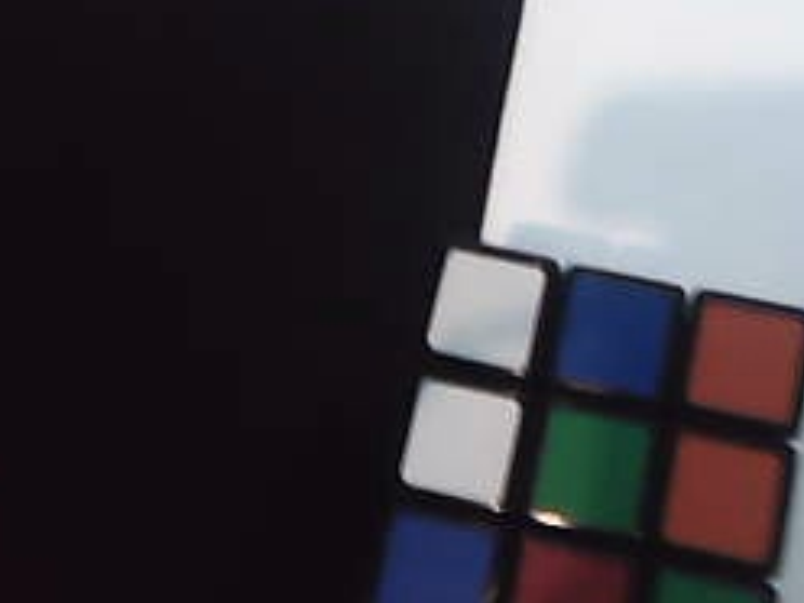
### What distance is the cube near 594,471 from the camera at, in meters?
0.210 meters

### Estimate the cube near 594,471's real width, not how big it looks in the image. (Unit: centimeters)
1.5 centimeters

